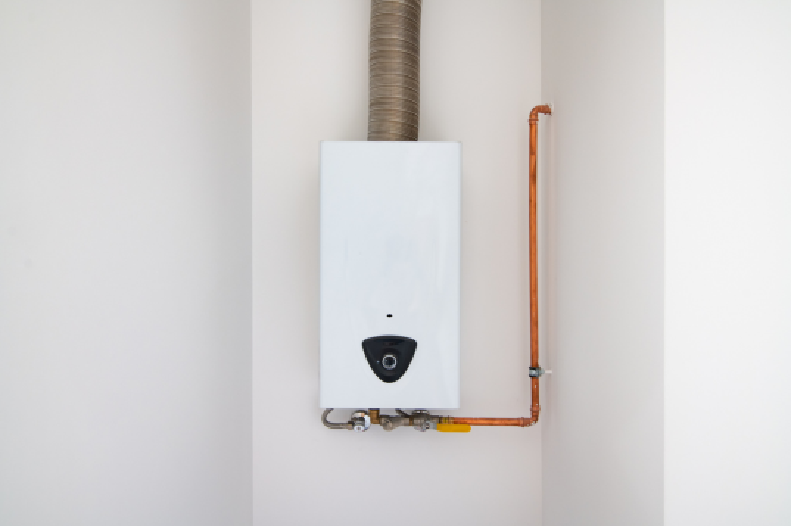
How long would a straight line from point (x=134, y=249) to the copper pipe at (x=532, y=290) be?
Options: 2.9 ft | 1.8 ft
2.9 ft
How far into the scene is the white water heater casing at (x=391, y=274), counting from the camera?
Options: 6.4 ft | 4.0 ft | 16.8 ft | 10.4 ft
4.0 ft
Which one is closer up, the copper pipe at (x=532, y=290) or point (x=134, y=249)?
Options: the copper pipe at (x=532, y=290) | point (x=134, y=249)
point (x=134, y=249)
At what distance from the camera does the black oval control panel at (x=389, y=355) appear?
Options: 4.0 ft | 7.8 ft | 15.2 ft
4.0 ft
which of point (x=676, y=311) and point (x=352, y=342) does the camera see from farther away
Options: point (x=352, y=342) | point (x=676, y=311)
point (x=352, y=342)
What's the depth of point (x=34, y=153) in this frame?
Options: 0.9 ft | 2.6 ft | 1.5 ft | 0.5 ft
2.6 ft
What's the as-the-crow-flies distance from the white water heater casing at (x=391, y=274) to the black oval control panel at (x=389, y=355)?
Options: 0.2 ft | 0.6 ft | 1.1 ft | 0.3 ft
0.6 ft
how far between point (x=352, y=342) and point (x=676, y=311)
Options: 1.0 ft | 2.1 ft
2.1 ft
